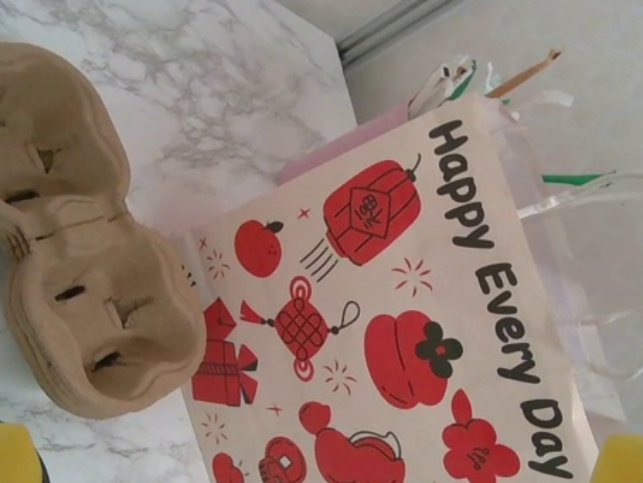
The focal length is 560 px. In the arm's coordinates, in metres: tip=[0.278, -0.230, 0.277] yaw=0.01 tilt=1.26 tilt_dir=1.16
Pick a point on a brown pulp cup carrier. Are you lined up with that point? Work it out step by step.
Brown pulp cup carrier: pixel (9, 128)
Going straight down, the gripper lands: left of the picture
Offset right in the picture ≈ -0.007 m (measured in the arm's xy plane; from this camera angle, the point appears right of the landing spot)
Offset up in the picture ≈ 0.226 m
Picture right, in the arm's axes = (cos(yaw), sin(yaw)) = (cos(0.01), sin(0.01)) = (1.000, 0.010)
Picture up, in the arm's axes = (-sin(yaw), cos(yaw)) = (-0.010, 1.000)
Move = offset right * picture right + offset up * picture up = -0.007 * (1.000, 0.010) + 0.226 * (-0.010, 1.000) = (-0.009, 0.226) m
Goal = tip + move = (0.278, -0.230) + (-0.009, 0.226) = (0.269, -0.004) m
Distance to move = sqrt((-0.009)^2 + 0.226^2) = 0.226 m
Lined up (within 0.02 m)? 0.226 >= 0.02, so no
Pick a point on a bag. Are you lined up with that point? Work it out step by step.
Bag: pixel (395, 380)
Going straight down, the gripper lands: left of the picture
Offset right in the picture ≈ 0.185 m
Offset up in the picture ≈ 0.091 m
Picture right, in the arm's axes = (cos(yaw), sin(yaw)) = (cos(0.01), sin(0.01)) = (1.000, 0.010)
Picture up, in the arm's axes = (-sin(yaw), cos(yaw)) = (-0.010, 1.000)
Move = offset right * picture right + offset up * picture up = 0.185 * (1.000, 0.010) + 0.091 * (-0.010, 1.000) = (0.184, 0.093) m
Goal = tip + move = (0.278, -0.230) + (0.184, 0.093) = (0.462, -0.137) m
Distance to move = sqrt(0.184^2 + 0.093^2) = 0.206 m
Lined up (within 0.02 m)? 0.206 >= 0.02, so no
